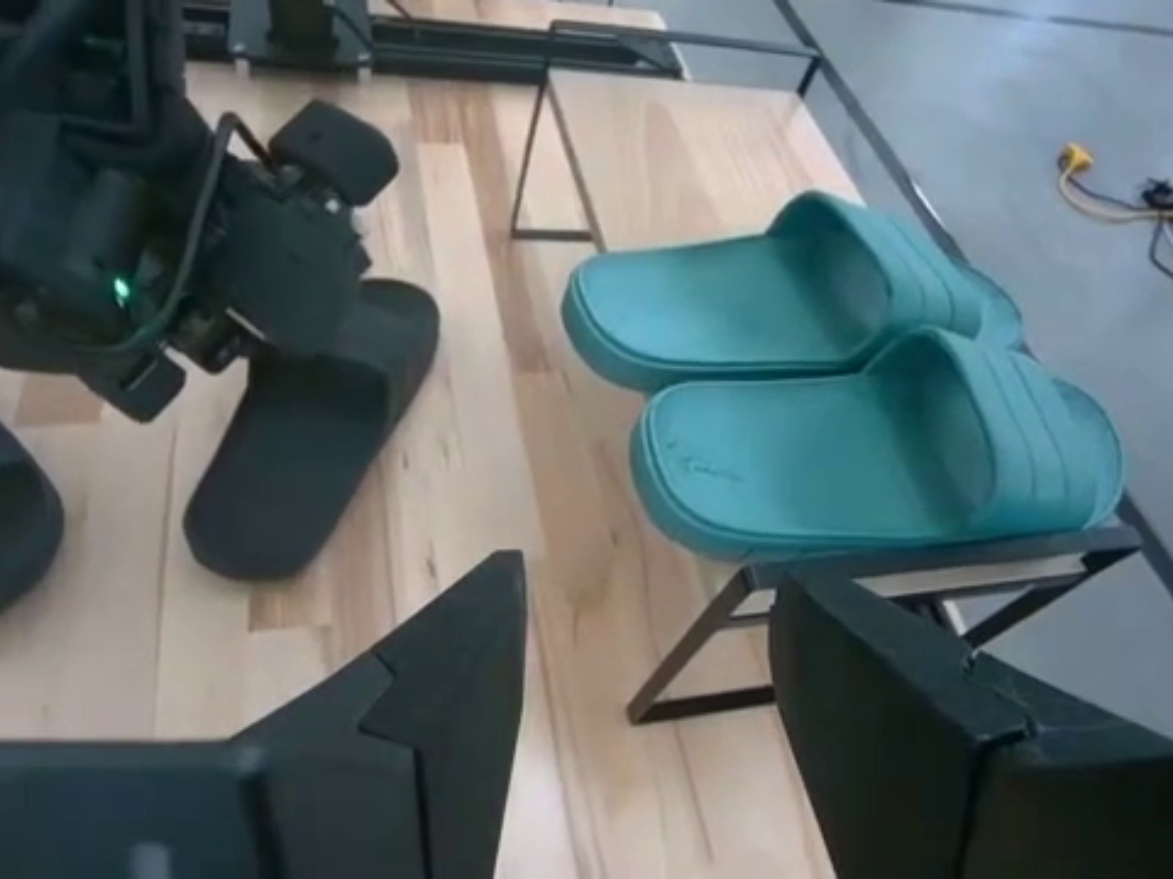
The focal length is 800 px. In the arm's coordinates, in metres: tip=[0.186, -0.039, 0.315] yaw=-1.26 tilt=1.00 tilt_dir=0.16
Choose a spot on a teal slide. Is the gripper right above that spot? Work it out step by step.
Teal slide: pixel (783, 303)
Going straight down, the gripper lands at: (434, 877)
Offset right in the picture ≈ 0.139 m
Offset up in the picture ≈ 0.250 m
Picture right, in the arm's axes = (cos(yaw), sin(yaw)) = (cos(-1.26), sin(-1.26)) = (0.306, -0.952)
Picture up, in the arm's axes = (-sin(yaw), cos(yaw)) = (0.952, 0.306)
Move = offset right × picture right + offset up × picture up = 0.139 × (0.306, -0.952) + 0.250 × (0.952, 0.306) = (0.281, -0.056) m
Target = tip + move = (0.186, -0.039) + (0.281, -0.056) = (0.467, -0.095) m
Length of the move = √(0.281² + (-0.056)²) = 0.287 m
Lined up (within 0.02 m)? 0.287 ≥ 0.02, so no
